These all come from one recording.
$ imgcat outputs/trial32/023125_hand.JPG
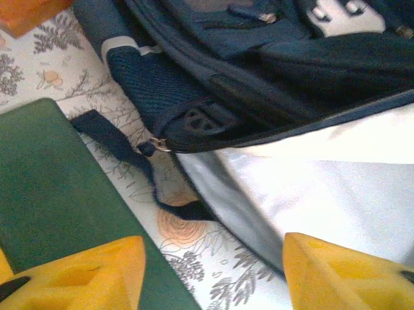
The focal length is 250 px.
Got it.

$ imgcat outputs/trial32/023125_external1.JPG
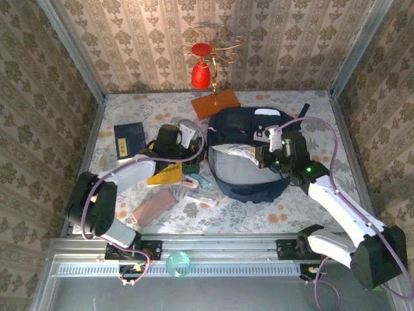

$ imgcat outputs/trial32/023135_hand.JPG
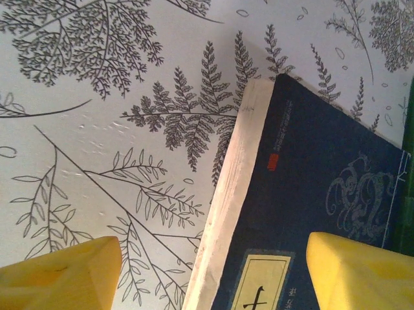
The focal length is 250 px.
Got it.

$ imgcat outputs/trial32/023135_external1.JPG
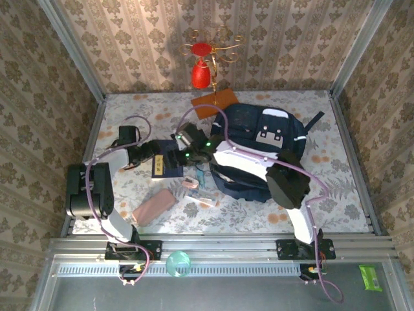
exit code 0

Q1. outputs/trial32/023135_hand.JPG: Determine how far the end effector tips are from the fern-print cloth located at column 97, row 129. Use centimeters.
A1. Around 6.6 centimetres to the fern-print cloth located at column 97, row 129.

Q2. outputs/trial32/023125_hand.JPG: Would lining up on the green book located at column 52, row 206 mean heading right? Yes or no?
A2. no

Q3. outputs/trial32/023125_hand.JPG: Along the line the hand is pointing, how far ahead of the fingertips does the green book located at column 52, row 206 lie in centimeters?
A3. 5.8 centimetres ahead.

